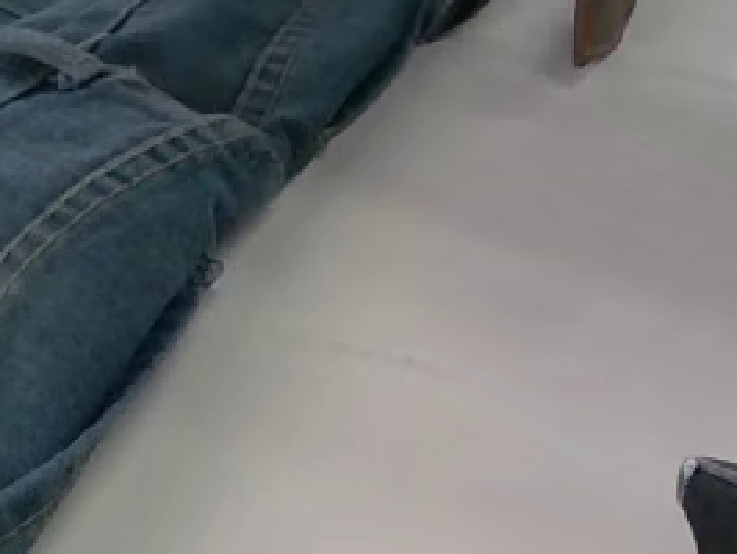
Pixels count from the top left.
Operator: camera to the surface at <552, 245> distance pls
Robot: Close to 28.1 cm.
Operator: Please tell me the depth of the surface at <394, 4> as seen from the camera.
Robot: 33.6 cm, roughly.
Operator: Is the surface at <87, 511> less than 10 cm away from where the picture was taken? Answer yes or no.
Robot: no
